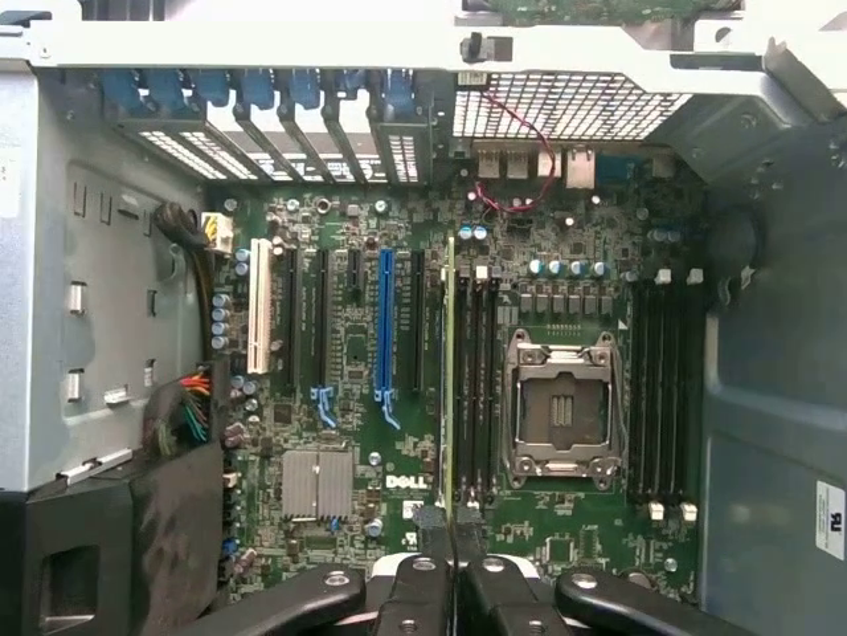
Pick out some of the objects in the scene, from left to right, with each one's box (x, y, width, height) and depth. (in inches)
- black cable bundle: [152, 201, 61, 158], 11.2 in
- green circuit board: [212, 156, 492, 442], 13.2 in

